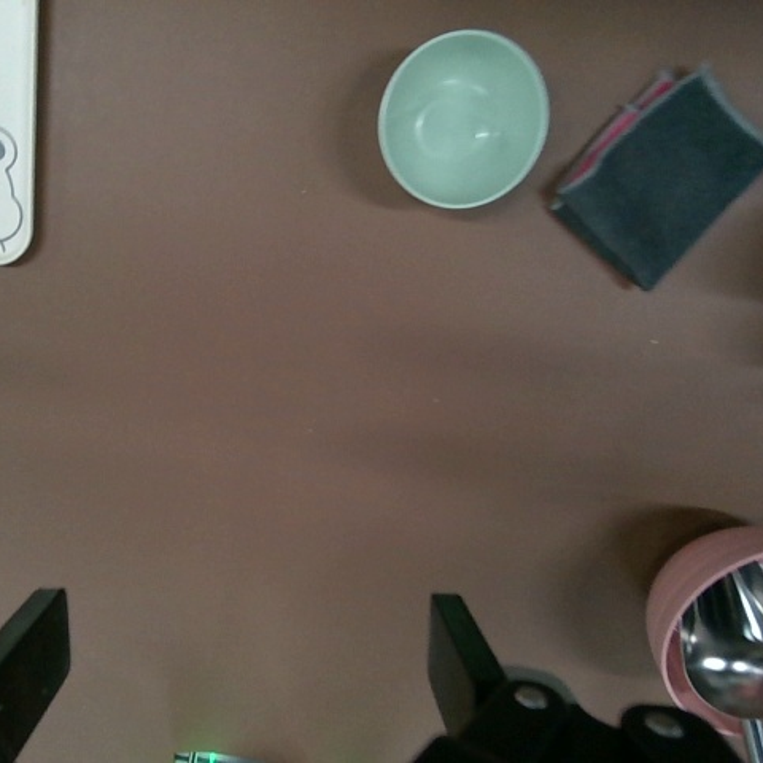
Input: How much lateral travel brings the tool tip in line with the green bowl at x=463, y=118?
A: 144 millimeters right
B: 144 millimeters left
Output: A
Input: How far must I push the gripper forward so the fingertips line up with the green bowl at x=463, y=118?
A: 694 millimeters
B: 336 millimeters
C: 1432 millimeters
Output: B
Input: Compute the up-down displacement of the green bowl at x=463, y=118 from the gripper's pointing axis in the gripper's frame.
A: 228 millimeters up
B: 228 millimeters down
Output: A
